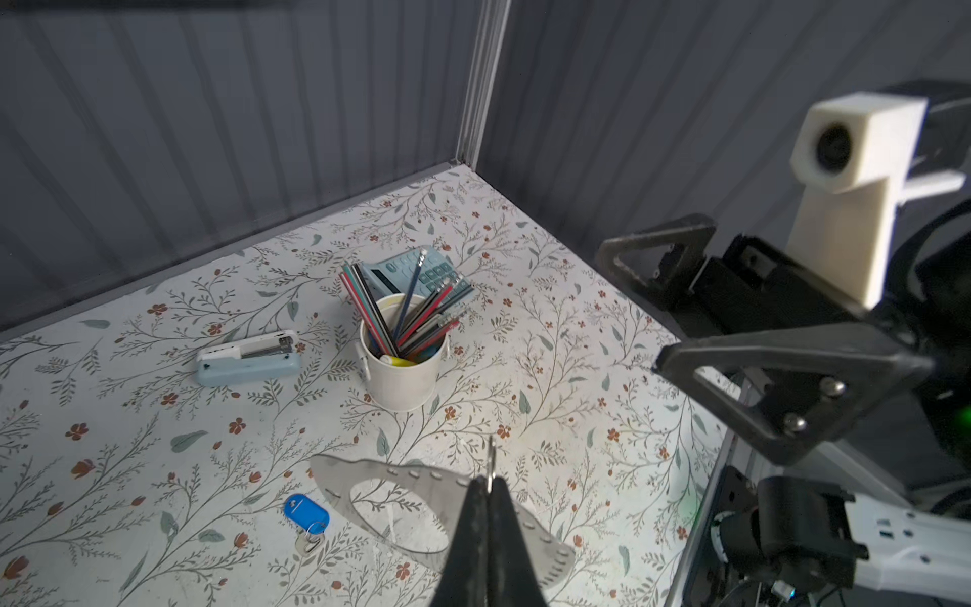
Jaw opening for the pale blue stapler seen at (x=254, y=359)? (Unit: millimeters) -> 49
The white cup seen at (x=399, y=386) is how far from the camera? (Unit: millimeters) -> 379
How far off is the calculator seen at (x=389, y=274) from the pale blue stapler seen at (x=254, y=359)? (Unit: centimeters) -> 20.3
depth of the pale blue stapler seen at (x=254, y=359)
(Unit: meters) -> 0.403
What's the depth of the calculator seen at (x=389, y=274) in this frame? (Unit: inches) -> 20.7
